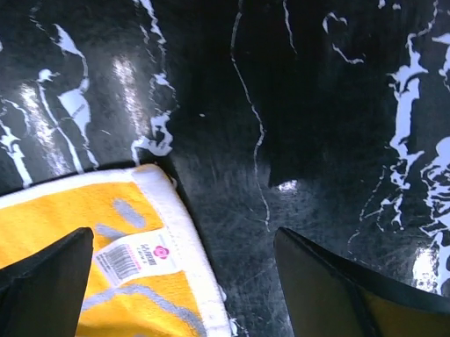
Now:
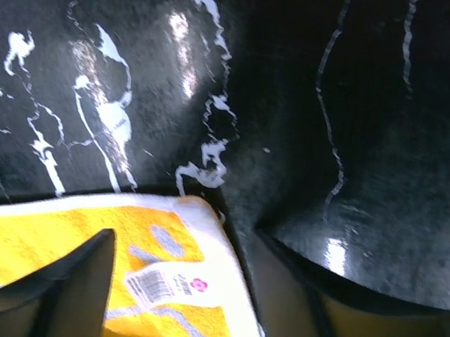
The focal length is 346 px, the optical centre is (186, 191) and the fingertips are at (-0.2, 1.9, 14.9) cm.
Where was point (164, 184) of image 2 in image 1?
[122, 159]
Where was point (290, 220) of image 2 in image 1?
[229, 175]
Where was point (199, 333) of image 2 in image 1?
[167, 301]
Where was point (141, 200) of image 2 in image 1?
[103, 176]
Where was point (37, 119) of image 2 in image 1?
[4, 115]
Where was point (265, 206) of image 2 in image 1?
[208, 165]
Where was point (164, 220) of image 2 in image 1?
[125, 192]
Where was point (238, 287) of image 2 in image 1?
[195, 247]
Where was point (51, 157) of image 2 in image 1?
[18, 150]
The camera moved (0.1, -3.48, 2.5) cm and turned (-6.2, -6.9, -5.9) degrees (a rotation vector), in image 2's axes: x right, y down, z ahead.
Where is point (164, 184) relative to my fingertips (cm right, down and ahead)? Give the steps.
In image 1: (122, 159)
Lens distortion: small
Without the rotation = (122, 159) rotated by (6.2, 6.9, 5.9) degrees = (169, 117)
Shift in y = 117 - 184 = -67 px
Pixels from centre = 117 - 191 = -74 px
Depth = (focal length * move down - pixels from centre * move ahead) / shift = (346 * (-3.48) - (-74) * 2.5) / (-67) = (-1204.08 - (-185)) / (-67) = -1019.08 / (-67) = 15.2 cm
Right of the camera = (x - centre x) * depth / focal length = (164 - 186) * 15.2 / 346 = -1.0 cm
Down from the camera = (y - centre y) * depth / focal length = (184 - 191) * 15.2 / 346 = -0.3 cm
Offset = (right, down, depth) - fingertips = (-1.0, -0.3, 15.2) - (-0.2, 1.9, 14.9) = (-0.8, -2.2, 0.3) cm
Between the fingers? no
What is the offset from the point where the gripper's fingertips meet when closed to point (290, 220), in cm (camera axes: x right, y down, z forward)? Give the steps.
In image 1: (229, 175)
Lens distortion: small
Without the rotation = (229, 175) rotated by (6.2, 6.9, 5.9) degrees = (276, 143)
Shift in y = 143 - 220 = -77 px
Pixels from centre = 143 - 191 = -48 px
Depth = (focal length * move down - pixels from centre * move ahead) / shift = (346 * (-3.48) - (-48) * 2.5) / (-77) = (-1204.08 - (-120)) / (-77) = -1084.08 / (-77) = 14.1 cm
Right of the camera = (x - centre x) * depth / focal length = (290 - 186) * 14.1 / 346 = 4.2 cm
Down from the camera = (y - centre y) * depth / focal length = (220 - 191) * 14.1 / 346 = 1.2 cm
Offset = (right, down, depth) - fingertips = (4.2, 1.2, 14.1) - (-0.2, 1.9, 14.9) = (4.4, -0.7, -0.8) cm
Between the fingers? maybe
